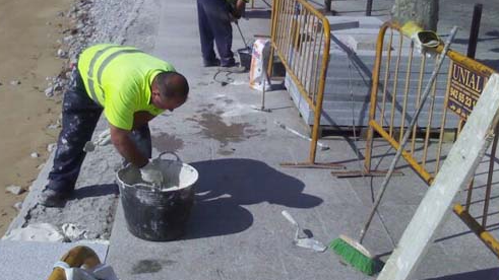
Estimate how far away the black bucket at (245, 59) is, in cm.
876.6
